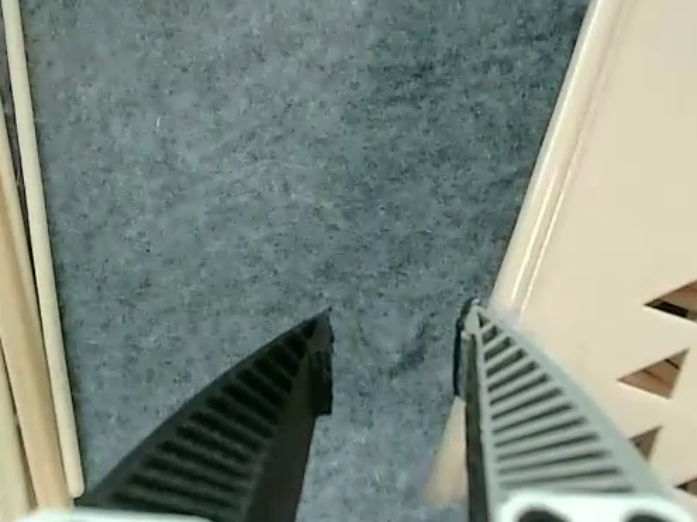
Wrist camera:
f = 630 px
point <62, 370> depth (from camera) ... 9 in.
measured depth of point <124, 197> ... 9 in.
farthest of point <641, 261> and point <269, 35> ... Point <269, 35>.
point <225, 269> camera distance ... 8 in.
